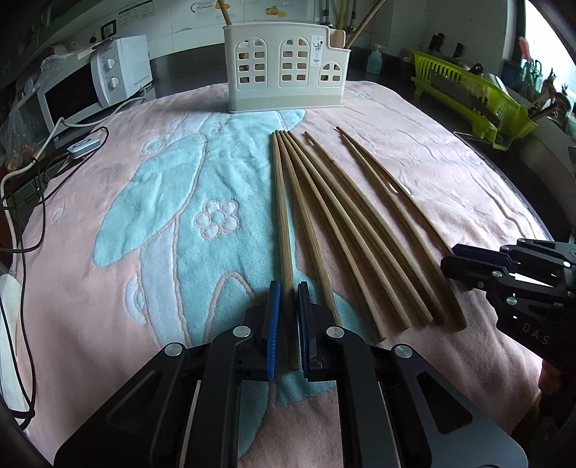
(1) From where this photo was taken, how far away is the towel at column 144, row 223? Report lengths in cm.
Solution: 15.7 cm.
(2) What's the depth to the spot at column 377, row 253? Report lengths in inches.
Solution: 5.9 in.
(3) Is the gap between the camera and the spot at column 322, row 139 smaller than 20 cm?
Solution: No.
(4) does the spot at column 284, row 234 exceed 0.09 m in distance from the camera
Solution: Yes.
